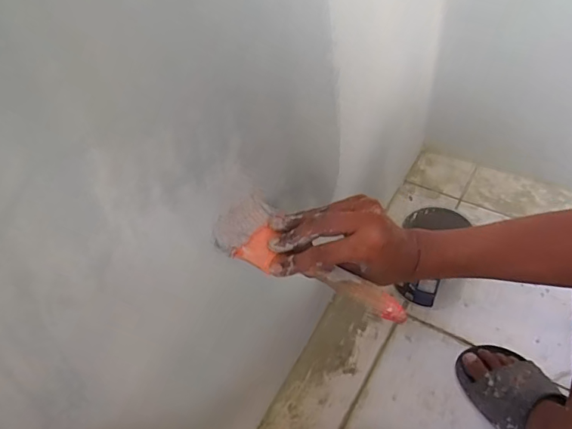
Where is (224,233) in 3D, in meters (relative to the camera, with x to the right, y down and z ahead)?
(-0.056, 0.017, 0.412)

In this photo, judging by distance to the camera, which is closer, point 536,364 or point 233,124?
point 233,124

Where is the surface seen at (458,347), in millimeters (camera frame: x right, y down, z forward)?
(275, 213, 731)

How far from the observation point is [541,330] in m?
0.724

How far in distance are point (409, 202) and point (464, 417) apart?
422 millimetres

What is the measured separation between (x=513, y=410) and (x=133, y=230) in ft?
1.861

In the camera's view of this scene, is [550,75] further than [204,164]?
Yes

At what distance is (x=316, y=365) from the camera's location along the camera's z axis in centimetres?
73.3

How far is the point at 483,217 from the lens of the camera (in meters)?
0.912

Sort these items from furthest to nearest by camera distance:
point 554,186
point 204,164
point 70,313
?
point 554,186
point 204,164
point 70,313

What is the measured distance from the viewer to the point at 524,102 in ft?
2.747

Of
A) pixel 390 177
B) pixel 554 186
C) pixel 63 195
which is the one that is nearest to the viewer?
pixel 63 195

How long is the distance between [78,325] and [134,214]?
0.082m

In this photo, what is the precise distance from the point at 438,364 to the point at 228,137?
0.531 meters

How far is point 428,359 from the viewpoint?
0.727 metres

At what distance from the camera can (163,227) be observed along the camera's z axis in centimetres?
35.3

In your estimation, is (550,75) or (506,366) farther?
(550,75)

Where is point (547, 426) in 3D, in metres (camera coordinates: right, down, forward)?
(0.322, 0.261, 0.564)

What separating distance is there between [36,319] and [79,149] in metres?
0.105

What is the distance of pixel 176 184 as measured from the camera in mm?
347

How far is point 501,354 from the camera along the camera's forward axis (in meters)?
0.693

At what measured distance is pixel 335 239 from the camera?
400mm

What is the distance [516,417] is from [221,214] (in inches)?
19.65
